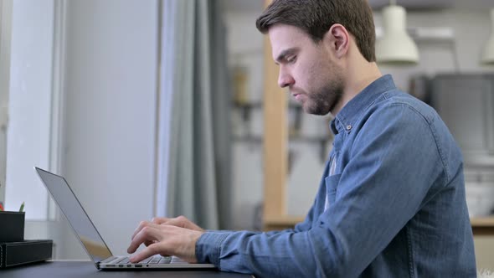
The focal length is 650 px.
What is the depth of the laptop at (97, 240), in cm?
117.0
